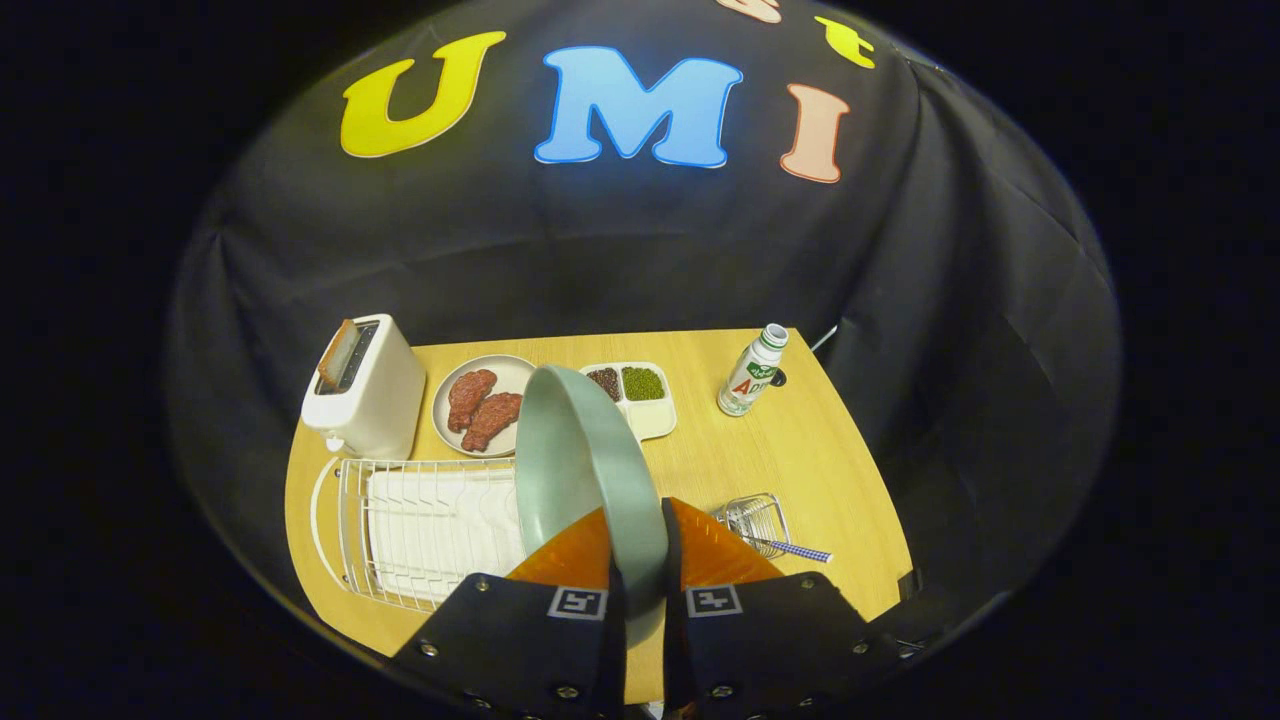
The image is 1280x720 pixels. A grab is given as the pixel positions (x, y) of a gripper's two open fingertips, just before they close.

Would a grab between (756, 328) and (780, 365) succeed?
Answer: Yes

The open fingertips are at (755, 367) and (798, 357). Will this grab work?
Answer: No

